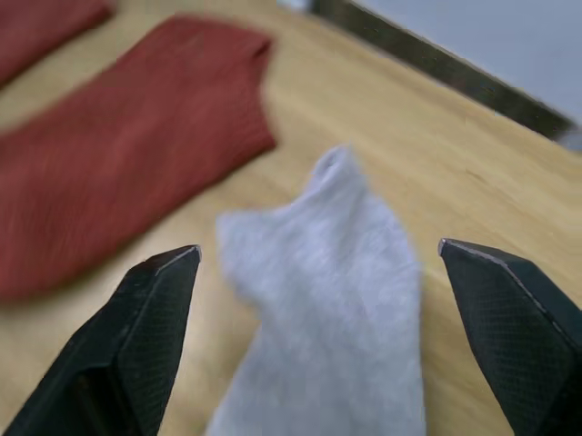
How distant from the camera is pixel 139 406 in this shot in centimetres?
6.3

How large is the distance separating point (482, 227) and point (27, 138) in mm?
207

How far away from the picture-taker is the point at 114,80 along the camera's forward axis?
0.174 meters

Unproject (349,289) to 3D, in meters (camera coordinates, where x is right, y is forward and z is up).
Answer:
(0.022, 0.134, -0.028)

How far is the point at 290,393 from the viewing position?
11.6cm

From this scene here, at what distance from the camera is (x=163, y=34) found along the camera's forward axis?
7.45 inches

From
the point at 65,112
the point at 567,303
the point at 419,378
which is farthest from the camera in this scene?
the point at 65,112

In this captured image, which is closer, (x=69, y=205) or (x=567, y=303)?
(x=567, y=303)

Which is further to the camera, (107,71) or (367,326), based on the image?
(107,71)

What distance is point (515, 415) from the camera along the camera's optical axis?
0.069 m

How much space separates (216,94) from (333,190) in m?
0.075

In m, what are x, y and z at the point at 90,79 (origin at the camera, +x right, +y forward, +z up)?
(-0.102, 0.177, 0.069)

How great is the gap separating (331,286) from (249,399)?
4.8cm

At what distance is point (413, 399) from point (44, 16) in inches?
10.17

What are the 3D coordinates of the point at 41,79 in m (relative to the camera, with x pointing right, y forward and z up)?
(-0.128, 0.179, 0.069)

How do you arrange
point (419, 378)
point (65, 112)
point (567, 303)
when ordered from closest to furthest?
point (567, 303) < point (419, 378) < point (65, 112)

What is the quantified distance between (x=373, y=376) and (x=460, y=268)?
49 millimetres

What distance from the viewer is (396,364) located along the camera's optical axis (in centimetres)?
11.9

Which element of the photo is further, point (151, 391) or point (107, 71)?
point (107, 71)

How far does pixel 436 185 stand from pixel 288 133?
0.074 m

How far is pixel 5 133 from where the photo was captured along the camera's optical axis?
0.519 feet

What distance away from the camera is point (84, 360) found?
0.188 feet

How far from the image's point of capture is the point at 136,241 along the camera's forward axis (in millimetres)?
149
